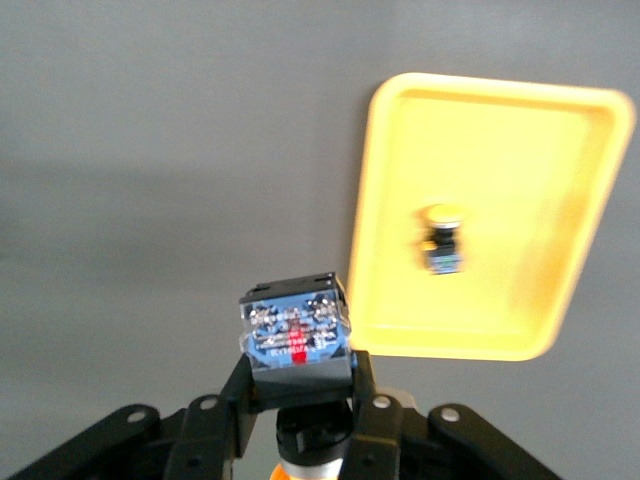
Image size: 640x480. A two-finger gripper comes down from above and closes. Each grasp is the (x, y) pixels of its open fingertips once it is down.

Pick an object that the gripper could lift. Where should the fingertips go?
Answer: [[413, 238], [462, 235]]

